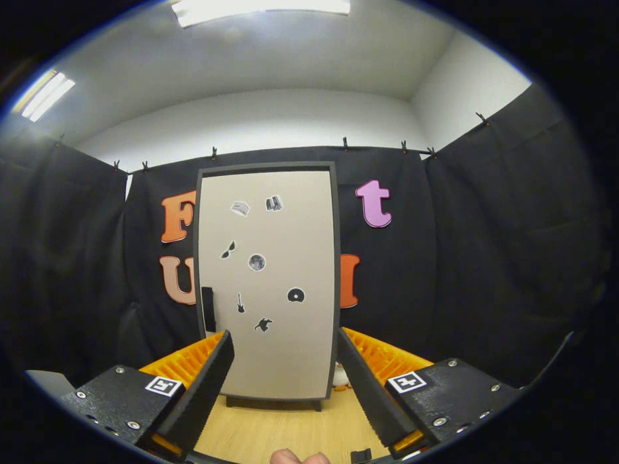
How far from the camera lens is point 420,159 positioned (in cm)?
117.1

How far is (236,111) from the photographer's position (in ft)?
5.034

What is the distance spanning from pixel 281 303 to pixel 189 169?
1.089 metres

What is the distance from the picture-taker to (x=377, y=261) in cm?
107.3

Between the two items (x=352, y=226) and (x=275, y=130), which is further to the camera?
(x=275, y=130)

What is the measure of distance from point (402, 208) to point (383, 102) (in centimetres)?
132.8

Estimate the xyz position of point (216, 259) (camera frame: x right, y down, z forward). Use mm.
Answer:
(-185, 63, 404)

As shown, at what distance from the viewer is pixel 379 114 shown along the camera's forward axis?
5.088 ft

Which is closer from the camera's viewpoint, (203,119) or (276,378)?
(276,378)

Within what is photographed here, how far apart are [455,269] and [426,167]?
2.325 ft

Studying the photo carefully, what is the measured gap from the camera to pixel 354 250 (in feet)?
3.546

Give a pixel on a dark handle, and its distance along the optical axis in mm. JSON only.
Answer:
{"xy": [208, 309], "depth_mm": 380}

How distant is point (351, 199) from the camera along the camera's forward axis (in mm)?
1126

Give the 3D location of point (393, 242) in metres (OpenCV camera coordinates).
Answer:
(0.448, 0.059, 1.091)

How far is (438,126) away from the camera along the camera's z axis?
1.323m

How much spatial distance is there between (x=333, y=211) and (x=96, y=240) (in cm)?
123.1

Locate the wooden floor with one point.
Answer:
(277, 429)

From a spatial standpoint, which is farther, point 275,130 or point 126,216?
point 275,130

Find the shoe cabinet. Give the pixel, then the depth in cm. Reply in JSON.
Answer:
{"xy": [267, 280], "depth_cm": 40.3}

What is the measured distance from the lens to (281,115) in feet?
4.996
